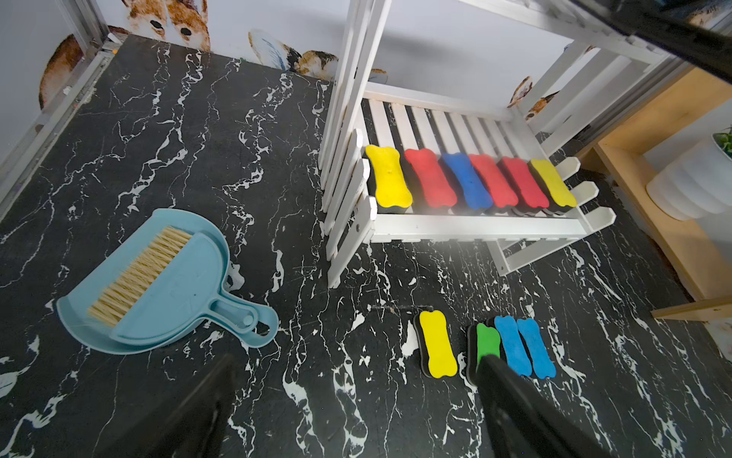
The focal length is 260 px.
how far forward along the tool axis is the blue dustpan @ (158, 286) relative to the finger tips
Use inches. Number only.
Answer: 5.9
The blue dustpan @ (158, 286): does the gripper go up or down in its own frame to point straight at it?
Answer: down
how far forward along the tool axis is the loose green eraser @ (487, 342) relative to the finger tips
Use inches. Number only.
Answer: 6.6
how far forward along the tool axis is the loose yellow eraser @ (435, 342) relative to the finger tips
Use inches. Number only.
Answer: 6.2
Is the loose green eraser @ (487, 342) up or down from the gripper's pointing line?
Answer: down
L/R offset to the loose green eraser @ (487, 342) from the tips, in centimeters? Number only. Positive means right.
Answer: +16.9
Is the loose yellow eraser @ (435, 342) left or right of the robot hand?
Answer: right
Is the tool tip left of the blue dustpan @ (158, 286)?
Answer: no
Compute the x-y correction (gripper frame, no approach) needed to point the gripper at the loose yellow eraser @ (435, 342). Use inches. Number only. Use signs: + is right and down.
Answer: (+3.8, +7.0)
